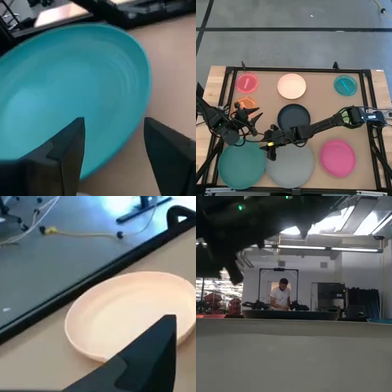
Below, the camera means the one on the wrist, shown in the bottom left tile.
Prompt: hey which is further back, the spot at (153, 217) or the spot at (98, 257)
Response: The spot at (153, 217)

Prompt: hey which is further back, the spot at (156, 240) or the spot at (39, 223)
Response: The spot at (39, 223)

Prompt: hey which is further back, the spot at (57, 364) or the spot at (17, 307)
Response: The spot at (17, 307)

